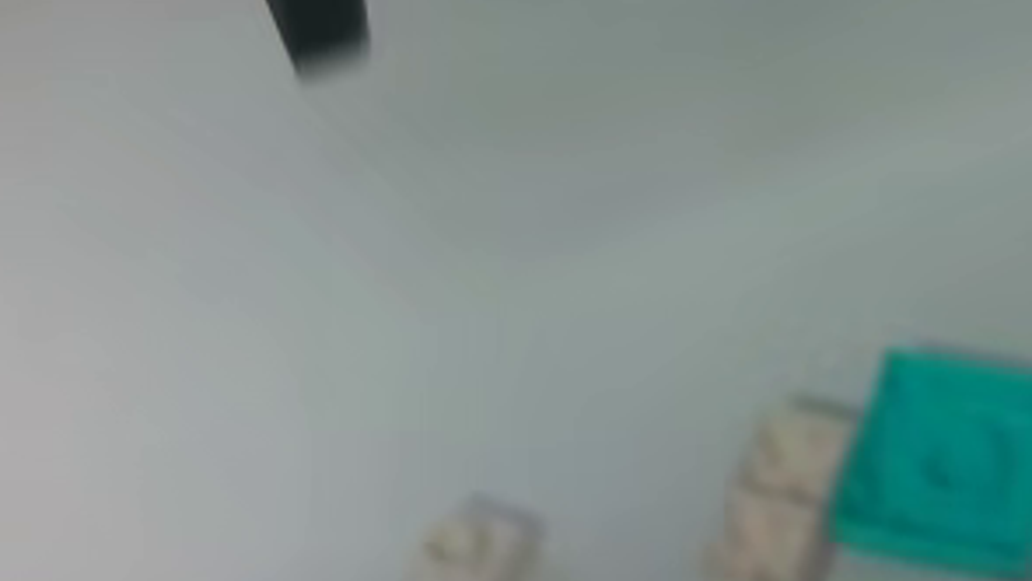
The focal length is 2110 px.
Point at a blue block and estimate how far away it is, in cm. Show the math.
Pixel: (960, 453)
Endpoints: (934, 563), (981, 362)
Span in the image = √((981 - 934)² + (563 - 362)²) = 206 px
Physical span ≈ 3.3 cm
Distance from the camera = focal length · physical span / span in the image = 2110 · 3.3 / 206 = 33.8 cm
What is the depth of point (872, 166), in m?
0.37
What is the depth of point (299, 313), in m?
0.38
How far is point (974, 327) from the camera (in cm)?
34.6
